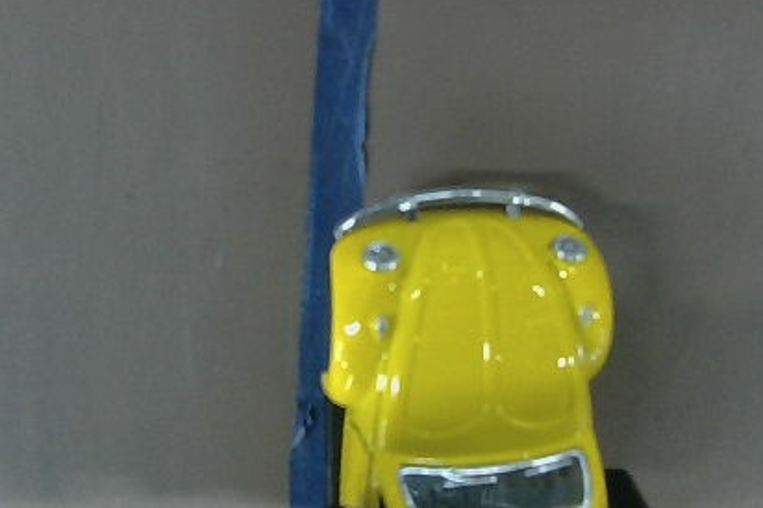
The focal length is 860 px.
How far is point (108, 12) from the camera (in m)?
0.15
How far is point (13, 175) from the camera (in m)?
0.15
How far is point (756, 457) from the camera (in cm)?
17.1
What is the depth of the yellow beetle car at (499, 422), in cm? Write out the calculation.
Actual span ≈ 3.8 cm
Opposite edges: (345, 422), (591, 422)
Apparent span = 591 − 345 = 246 px
Depth = focal length × actual span / apparent span = 860 × 3.8 / 246 = 13.3 cm
